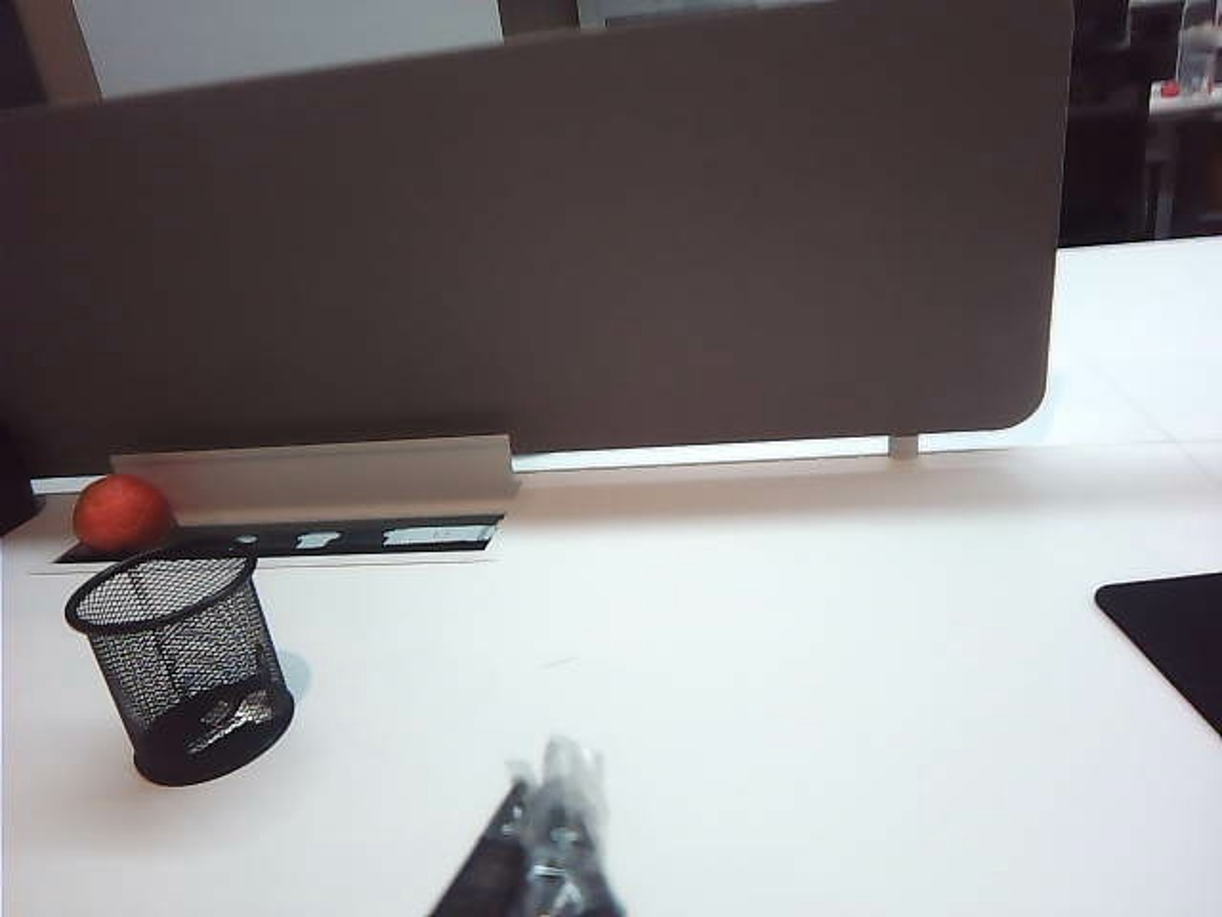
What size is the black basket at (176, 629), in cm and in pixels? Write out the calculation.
Real size: about 12.7 cm
Edges: (145, 555), (242, 763)
Size in pixels = sqrt((242 - 145)^2 + (763 - 555)^2) = 230 px
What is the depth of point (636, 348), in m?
0.698
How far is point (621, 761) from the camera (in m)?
0.430
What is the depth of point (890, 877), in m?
0.351
